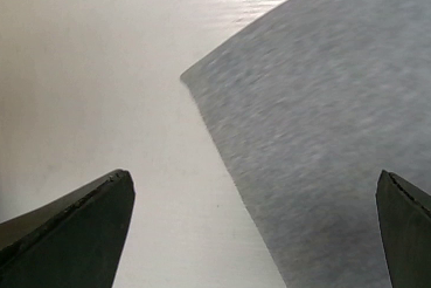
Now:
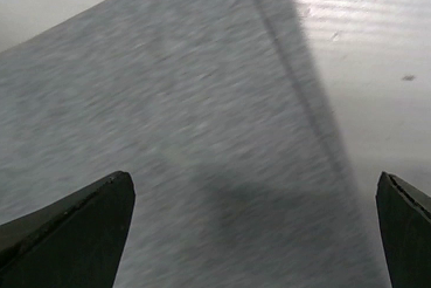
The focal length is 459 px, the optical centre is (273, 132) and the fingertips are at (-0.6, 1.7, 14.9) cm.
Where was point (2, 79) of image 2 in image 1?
[283, 25]
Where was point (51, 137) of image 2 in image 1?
[320, 69]
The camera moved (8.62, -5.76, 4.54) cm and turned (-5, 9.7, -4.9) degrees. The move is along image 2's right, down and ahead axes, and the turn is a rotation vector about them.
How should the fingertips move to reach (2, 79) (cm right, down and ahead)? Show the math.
In image 1: (283, 25)
Lens distortion: small
Without the rotation = (283, 25) rotated by (5, -9.7, 4.9) degrees = (215, -22)
Parallax in x = 215 - 2 = 213 px
Pixels from centre = 215 - 273 = -58 px
Depth = (focal length × move right - pixels from centre × move ahead) / parallax = (459 × 8.62 - (-58) × 4.54) / 213 = (3956.58 - (-263.32)) / 213 = 4219.9 / 213 = 19.8 cm
Right of the camera = (x - centre x) × depth / focal length = (2 - 273) × 19.8 / 459 = -11.7 cm
Down from the camera = (y - centre y) × depth / focal length = (79 - 132) × 19.8 / 459 = -2.3 cm
Offset = (right, down, depth) - fingertips = (-11.7, -2.3, 19.8) - (-0.6, 1.7, 14.9) = (-11.1, -4.0, 4.9) cm
If I closed now, would that point be between the fingertips? no
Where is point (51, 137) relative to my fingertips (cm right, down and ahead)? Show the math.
In image 1: (320, 69)
Lens distortion: small
Without the rotation = (320, 69) rotated by (5, -9.7, 4.9) degrees = (249, 29)
Parallax in x = 249 - 51 = 198 px
Pixels from centre = 249 - 273 = -24 px
Depth = (focal length × move right - pixels from centre × move ahead) / parallax = (459 × 8.62 - (-24) × 4.54) / 198 = (3956.58 - (-108.96)) / 198 = 4065.54 / 198 = 20.5 cm
Right of the camera = (x - centre x) × depth / focal length = (51 - 273) × 20.5 / 459 = -9.9 cm
Down from the camera = (y - centre y) × depth / focal length = (137 - 132) × 20.5 / 459 = 0.2 cm
Offset = (right, down, depth) - fingertips = (-9.9, 0.2, 20.5) - (-0.6, 1.7, 14.9) = (-9.3, -1.5, 5.6) cm
If I closed now, would that point be between the fingertips? no
